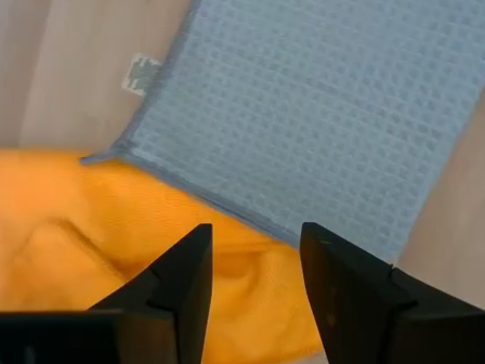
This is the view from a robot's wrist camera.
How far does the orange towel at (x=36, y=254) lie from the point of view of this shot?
~21.9 cm

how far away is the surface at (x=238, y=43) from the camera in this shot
~22.1 cm

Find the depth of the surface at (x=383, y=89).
~20.8 cm

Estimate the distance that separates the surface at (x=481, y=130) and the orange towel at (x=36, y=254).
~27.7 cm

